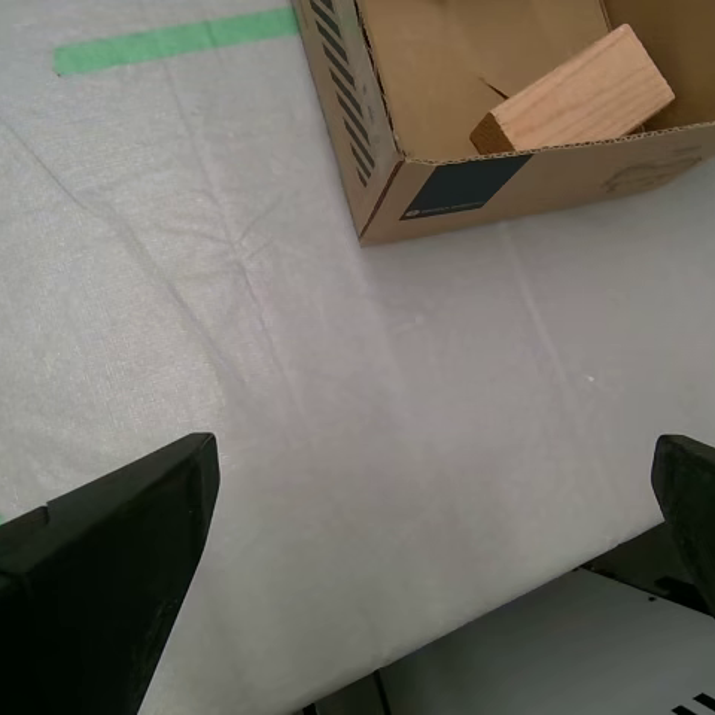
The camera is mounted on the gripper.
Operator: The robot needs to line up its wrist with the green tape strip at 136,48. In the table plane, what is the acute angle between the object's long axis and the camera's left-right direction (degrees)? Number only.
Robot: 21
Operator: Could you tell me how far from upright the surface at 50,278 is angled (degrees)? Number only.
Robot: 90
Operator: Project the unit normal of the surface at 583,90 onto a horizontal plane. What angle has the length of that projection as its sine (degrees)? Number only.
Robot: 4
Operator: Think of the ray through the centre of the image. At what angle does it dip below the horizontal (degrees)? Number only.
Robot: 75
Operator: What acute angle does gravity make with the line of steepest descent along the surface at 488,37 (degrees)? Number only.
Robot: 90
